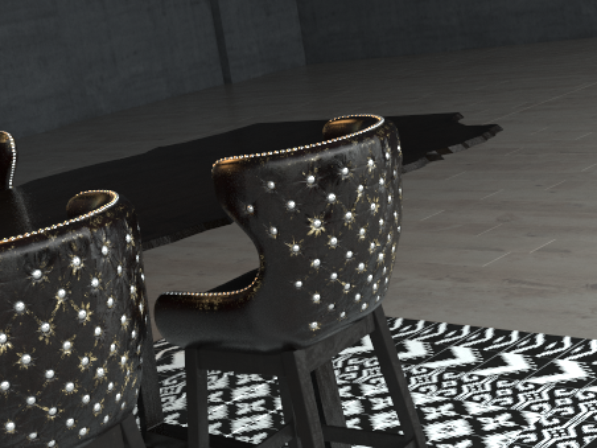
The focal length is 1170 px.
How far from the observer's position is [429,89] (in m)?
12.4

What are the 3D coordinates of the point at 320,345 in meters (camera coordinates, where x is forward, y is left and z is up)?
(2.60, -0.05, -0.27)

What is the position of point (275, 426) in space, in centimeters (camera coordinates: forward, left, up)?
(389, 8, -66)

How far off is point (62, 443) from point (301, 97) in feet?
38.5

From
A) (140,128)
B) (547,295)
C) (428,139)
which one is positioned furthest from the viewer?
(140,128)

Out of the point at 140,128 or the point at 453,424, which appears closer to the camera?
the point at 453,424

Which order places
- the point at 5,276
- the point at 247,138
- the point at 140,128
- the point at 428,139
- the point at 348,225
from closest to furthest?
the point at 5,276 → the point at 348,225 → the point at 428,139 → the point at 247,138 → the point at 140,128

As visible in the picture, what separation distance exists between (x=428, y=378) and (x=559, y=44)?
1135cm

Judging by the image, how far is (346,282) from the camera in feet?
8.16

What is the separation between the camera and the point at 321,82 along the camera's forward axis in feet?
49.1

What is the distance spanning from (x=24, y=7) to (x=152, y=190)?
11811 mm

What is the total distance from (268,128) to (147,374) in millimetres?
960

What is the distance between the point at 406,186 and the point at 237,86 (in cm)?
924

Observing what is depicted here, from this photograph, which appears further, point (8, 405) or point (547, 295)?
point (547, 295)

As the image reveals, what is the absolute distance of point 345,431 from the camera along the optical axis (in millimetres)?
2992

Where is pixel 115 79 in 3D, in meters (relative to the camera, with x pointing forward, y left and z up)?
(15.65, 2.47, 1.95)

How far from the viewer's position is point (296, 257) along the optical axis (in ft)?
7.92

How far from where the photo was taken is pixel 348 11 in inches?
683

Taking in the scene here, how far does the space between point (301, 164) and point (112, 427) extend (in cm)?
64

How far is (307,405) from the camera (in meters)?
2.53

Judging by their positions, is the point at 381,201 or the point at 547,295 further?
the point at 547,295

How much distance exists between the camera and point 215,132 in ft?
38.4

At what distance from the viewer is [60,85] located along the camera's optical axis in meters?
15.0
